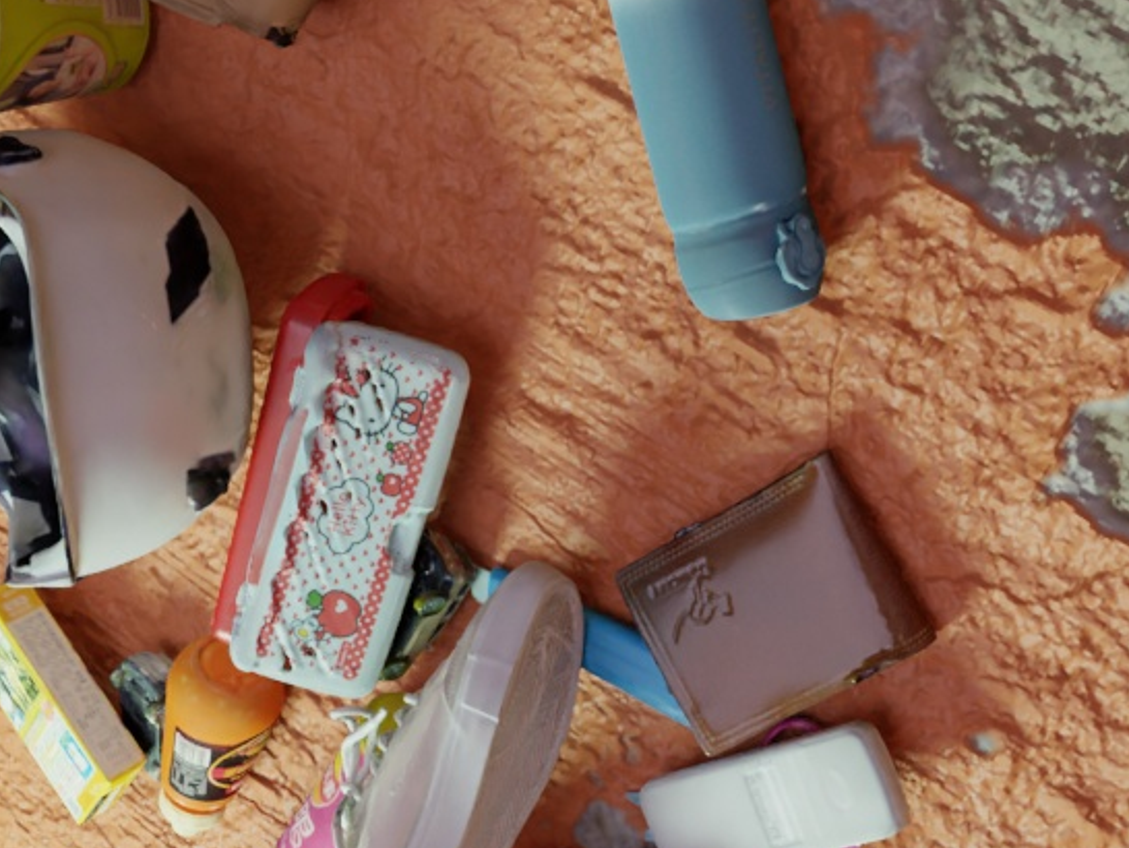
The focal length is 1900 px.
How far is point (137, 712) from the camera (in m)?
1.12
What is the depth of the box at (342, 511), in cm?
96.4
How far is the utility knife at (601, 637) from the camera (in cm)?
95.0
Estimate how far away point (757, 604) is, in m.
0.86
